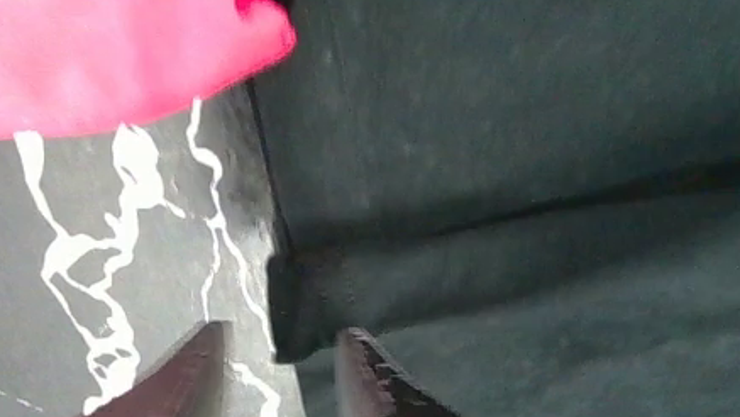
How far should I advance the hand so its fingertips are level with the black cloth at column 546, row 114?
Approximately 1.5 in
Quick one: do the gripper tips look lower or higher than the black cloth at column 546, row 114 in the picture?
Lower
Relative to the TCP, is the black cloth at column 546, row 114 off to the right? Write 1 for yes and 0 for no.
1
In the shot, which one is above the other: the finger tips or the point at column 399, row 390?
The finger tips
